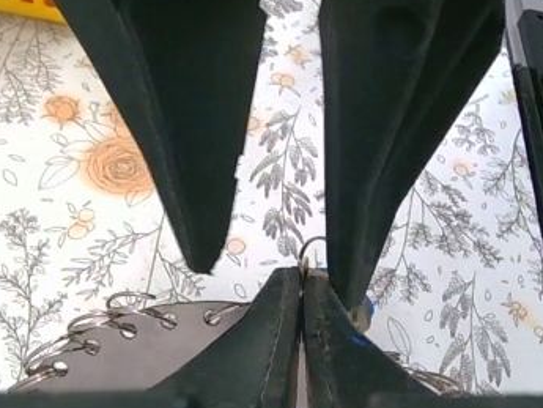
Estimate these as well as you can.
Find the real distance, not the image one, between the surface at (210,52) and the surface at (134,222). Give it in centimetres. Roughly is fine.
18
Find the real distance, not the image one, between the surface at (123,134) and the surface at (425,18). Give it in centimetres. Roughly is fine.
28
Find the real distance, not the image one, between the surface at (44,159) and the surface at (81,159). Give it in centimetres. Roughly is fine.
2
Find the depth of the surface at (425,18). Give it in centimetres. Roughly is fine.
9
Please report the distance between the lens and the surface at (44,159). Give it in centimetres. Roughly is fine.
33
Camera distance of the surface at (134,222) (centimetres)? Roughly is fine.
31
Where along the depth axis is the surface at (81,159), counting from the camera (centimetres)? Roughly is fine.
33
